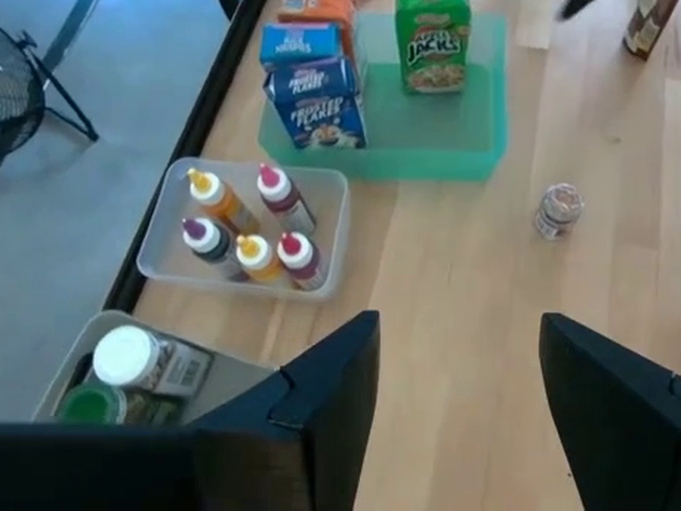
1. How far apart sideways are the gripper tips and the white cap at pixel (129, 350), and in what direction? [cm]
23.2 centimeters left, approximately.
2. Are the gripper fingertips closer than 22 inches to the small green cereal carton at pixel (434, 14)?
Yes
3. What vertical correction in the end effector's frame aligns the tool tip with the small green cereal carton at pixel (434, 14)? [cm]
It's 11.3 centimeters up.
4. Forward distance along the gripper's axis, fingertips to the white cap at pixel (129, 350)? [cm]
I'd say 22.3 centimeters.
